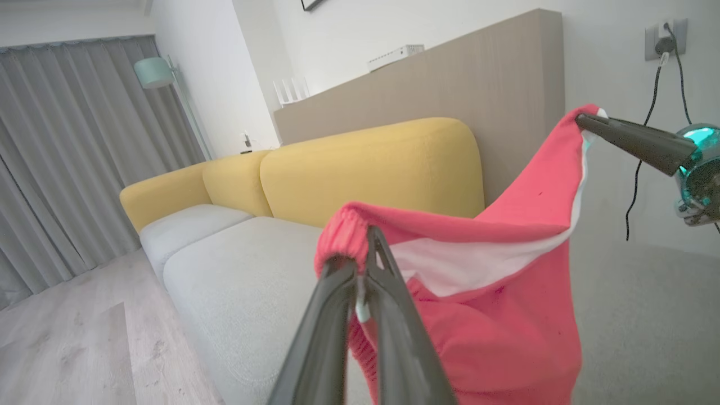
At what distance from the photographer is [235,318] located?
0.690 metres

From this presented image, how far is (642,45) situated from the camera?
751 millimetres

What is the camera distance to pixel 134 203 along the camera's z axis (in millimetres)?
2187

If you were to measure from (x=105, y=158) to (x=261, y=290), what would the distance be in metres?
3.088

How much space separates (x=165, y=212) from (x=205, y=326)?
205.7 cm

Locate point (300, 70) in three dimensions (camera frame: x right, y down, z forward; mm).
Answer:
(-412, -973, 1825)

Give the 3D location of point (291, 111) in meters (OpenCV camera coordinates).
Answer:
(-0.419, -0.619, 1.628)

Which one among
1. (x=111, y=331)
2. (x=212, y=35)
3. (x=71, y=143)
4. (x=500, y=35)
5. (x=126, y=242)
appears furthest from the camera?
(x=126, y=242)

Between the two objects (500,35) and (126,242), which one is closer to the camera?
(500,35)

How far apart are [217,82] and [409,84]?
183.7cm

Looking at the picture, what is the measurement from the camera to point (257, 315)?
2.193 ft

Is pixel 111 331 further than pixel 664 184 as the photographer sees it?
Yes

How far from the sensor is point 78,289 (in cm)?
214.5

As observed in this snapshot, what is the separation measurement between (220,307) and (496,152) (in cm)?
96.6

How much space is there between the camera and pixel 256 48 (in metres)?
1.692

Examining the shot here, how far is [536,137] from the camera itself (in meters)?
0.798

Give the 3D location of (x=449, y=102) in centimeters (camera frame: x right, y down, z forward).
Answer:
(30.3, -38.9, 94.4)

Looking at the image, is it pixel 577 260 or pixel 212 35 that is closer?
pixel 577 260

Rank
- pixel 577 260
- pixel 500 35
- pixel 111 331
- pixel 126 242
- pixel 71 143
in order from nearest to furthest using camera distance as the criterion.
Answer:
1. pixel 577 260
2. pixel 500 35
3. pixel 111 331
4. pixel 71 143
5. pixel 126 242

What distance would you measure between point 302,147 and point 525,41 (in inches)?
35.85

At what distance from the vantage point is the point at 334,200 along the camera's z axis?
42.97 inches

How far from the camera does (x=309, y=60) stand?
173.0 centimetres

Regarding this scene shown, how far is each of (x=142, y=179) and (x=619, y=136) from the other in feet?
12.218
